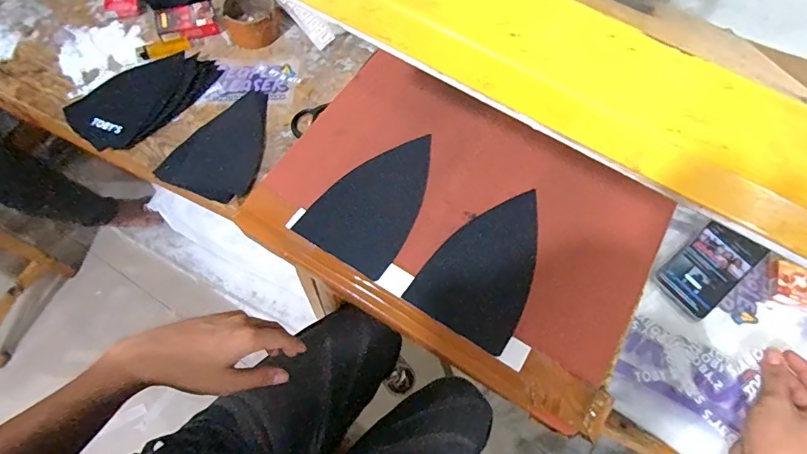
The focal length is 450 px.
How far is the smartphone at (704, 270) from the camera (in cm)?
58.3
